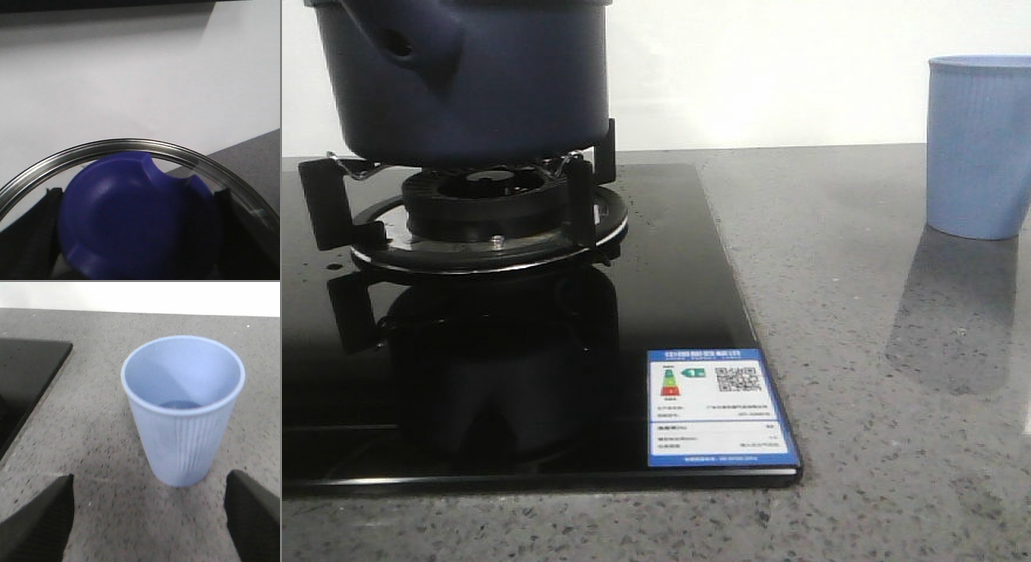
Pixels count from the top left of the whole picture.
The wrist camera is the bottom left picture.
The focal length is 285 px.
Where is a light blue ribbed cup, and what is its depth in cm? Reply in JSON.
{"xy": [183, 411], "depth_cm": 16.7}
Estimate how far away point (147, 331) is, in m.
0.434
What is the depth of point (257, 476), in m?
0.254
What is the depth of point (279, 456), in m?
0.268
